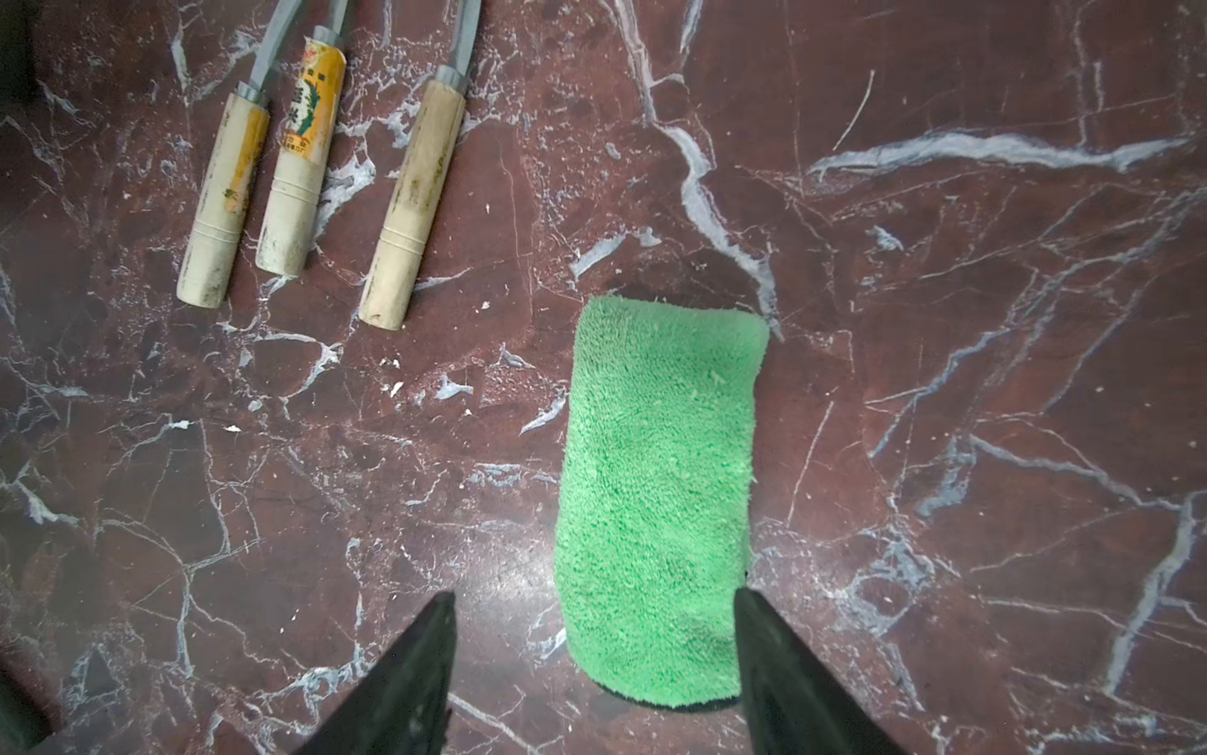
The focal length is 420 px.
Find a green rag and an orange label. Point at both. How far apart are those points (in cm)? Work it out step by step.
Green rag: at (651, 552), depth ~ 17.0 cm
Orange label: at (320, 80), depth ~ 24.9 cm
Offset in the image plane ~ 29.2 cm
Depth offset = 24.9 - 17.0 = 7.9 cm
Straight-line distance = sqrt(offset in the image plane**2 + depth offset**2) = sqrt(29.2**2 + 7.9**2) = 30.2 cm
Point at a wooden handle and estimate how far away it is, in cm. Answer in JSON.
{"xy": [437, 124], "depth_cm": 22.8}
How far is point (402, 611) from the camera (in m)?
0.272
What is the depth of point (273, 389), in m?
0.293
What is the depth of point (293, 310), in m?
0.284
